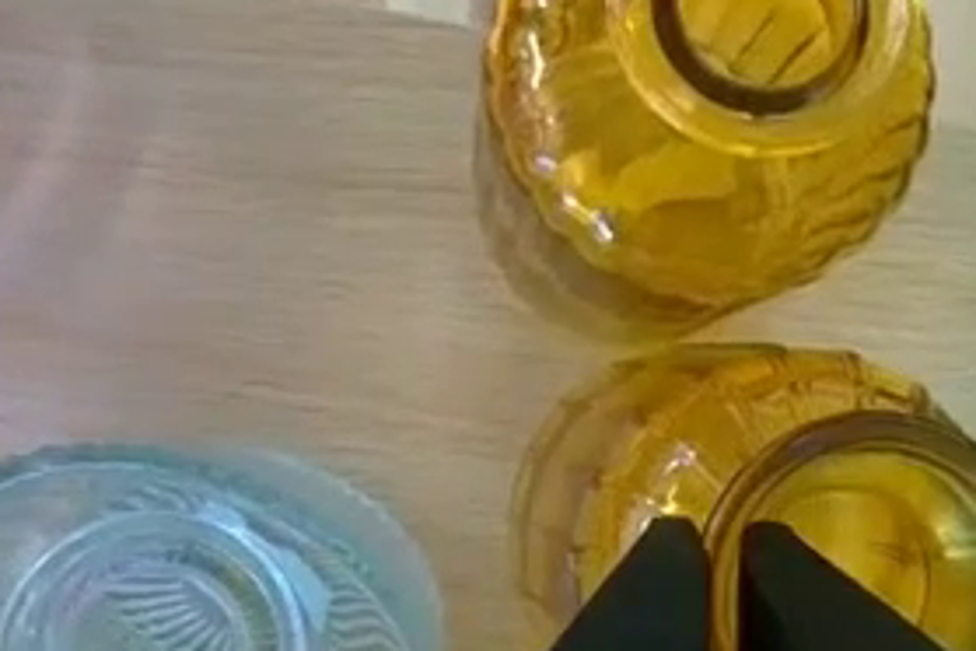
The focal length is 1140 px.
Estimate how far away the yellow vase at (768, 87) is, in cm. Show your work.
Real size ≈ 5.2 cm
Endpoints: (488, 87), (932, 87)
Apparent size = 932 - 488 = 444 px
Depth = focal length * real size / apparent size = 1140 * 5.2 / 444 = 13.4 cm
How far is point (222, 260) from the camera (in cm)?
20.9
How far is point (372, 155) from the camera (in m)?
0.21
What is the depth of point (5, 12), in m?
0.21
